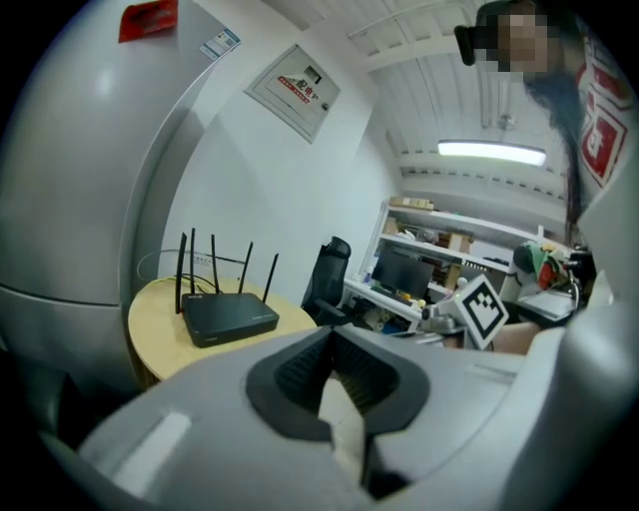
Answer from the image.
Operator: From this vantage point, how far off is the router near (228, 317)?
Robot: 12.5 in
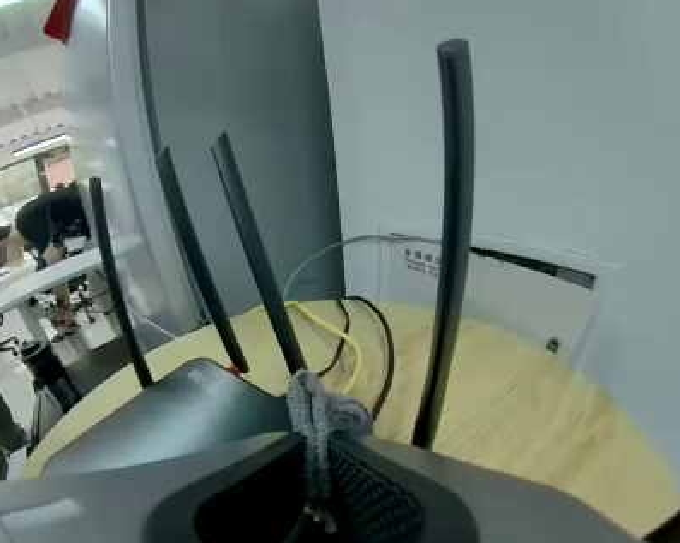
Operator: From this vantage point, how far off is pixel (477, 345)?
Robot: 10.1 in
